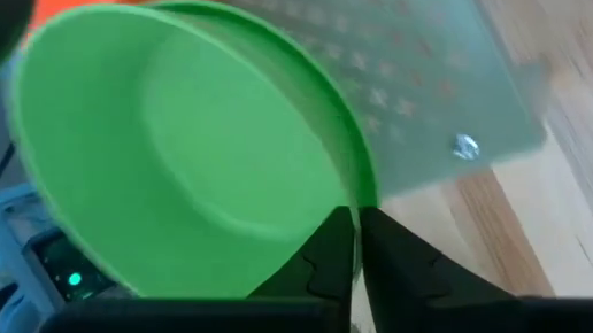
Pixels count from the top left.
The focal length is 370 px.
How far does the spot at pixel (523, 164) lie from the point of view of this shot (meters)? The depth is 0.242 m.
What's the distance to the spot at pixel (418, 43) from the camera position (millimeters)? The camera is 123 mm from the spot at pixel (418, 43).
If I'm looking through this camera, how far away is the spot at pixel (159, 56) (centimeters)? About 13.2 cm.
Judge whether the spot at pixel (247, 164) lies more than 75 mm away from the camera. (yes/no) Yes
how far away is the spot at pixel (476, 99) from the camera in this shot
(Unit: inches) Roughly 4.7 in.
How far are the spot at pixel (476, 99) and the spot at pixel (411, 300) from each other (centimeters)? About 8.3 cm.
